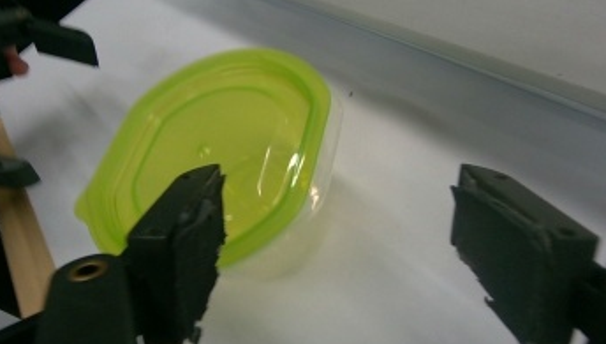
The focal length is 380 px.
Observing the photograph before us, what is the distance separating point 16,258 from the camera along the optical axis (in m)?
0.270

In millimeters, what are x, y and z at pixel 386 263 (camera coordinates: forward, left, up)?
(165, -36, -39)

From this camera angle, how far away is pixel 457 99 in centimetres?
19.2

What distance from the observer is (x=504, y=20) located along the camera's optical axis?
0.187m

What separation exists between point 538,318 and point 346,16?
21.2 cm

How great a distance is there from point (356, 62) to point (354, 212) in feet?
0.323

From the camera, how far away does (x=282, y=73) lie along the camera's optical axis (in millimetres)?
160

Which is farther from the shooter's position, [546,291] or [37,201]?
[37,201]

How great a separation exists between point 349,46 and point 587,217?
0.515 feet

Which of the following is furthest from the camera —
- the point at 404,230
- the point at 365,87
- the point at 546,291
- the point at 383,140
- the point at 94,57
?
the point at 94,57

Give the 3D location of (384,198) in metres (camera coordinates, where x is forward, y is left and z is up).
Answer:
(0.180, -0.039, -0.012)

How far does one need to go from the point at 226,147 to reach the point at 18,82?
0.358m

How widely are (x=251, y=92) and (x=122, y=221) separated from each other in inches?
2.89

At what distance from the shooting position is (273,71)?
0.163 meters

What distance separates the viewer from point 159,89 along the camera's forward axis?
0.178 metres

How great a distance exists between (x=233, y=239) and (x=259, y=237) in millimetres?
13

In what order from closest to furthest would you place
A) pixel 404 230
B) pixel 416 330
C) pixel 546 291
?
1. pixel 546 291
2. pixel 416 330
3. pixel 404 230

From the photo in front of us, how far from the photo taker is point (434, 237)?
0.163 meters

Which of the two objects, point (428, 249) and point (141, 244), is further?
point (428, 249)

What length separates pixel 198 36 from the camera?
31.1 centimetres

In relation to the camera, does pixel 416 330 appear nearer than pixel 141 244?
No

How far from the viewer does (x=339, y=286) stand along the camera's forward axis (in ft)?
0.550

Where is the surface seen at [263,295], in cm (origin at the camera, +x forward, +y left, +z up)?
(17.8, 1.8, -5.7)
